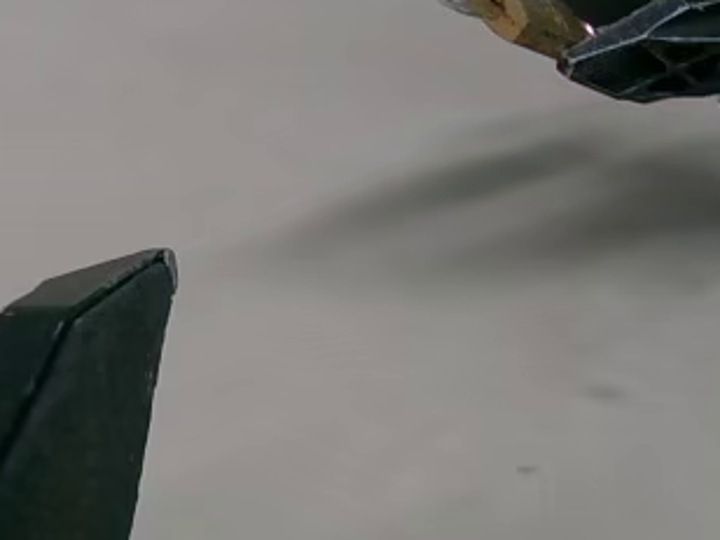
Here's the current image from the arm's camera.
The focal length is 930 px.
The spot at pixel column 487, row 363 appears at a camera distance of 0.258 m.
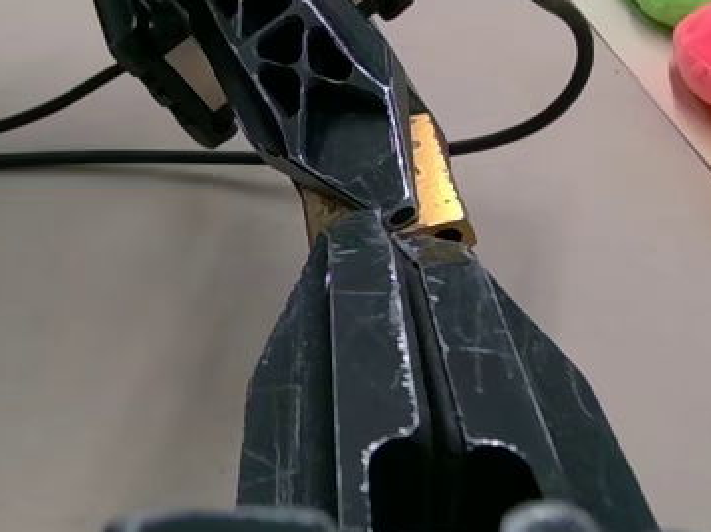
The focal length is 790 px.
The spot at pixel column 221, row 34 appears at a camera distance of 0.138 m.
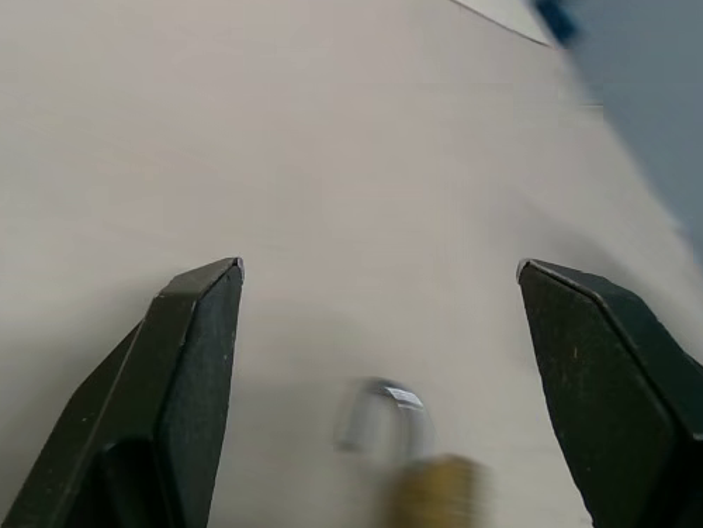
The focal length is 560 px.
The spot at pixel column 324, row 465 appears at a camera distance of 0.108 m.
